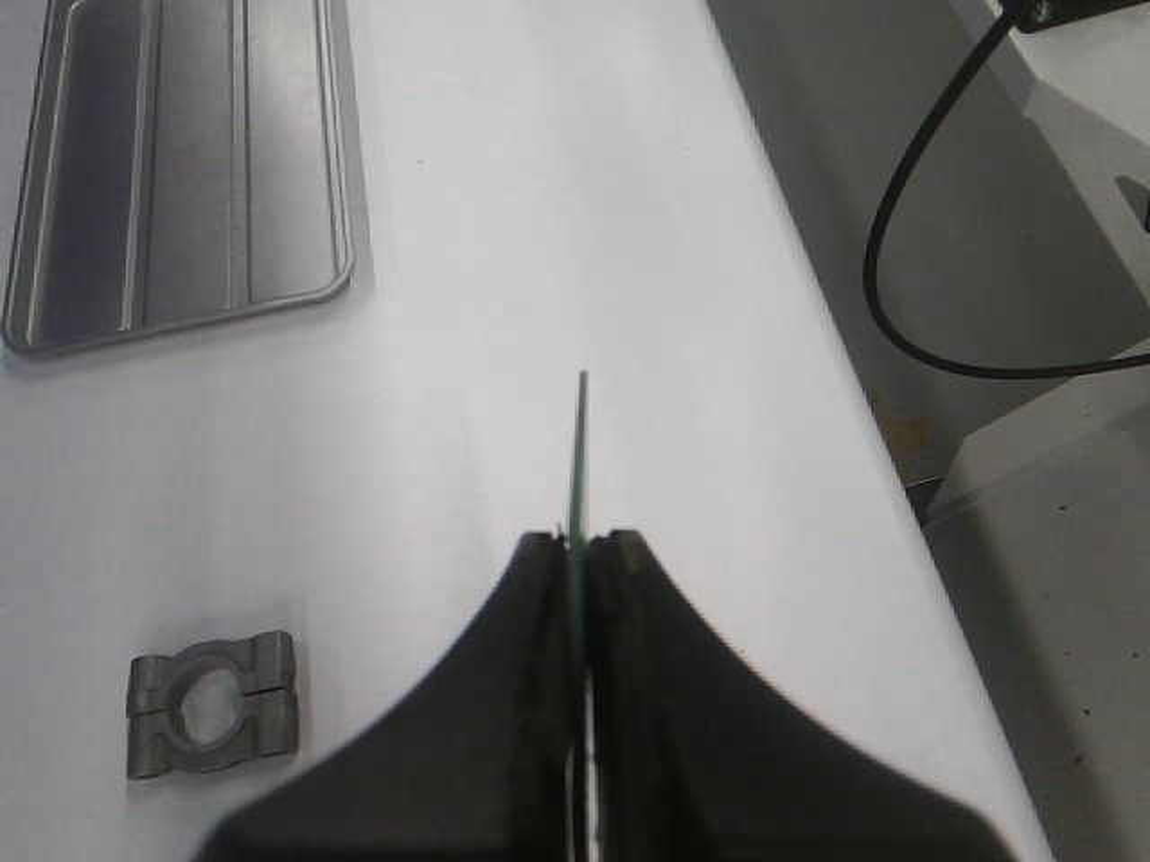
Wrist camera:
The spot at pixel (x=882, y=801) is 23.3 centimeters above the table.
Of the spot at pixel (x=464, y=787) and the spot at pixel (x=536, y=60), the spot at pixel (x=536, y=60) is lower.
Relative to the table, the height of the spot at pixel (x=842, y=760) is 22.7 centimeters.
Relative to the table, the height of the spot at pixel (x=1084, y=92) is 1.9 centimeters.
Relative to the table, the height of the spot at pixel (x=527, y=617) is 20.4 centimeters.
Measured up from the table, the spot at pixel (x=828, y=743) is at 22.4 centimeters.
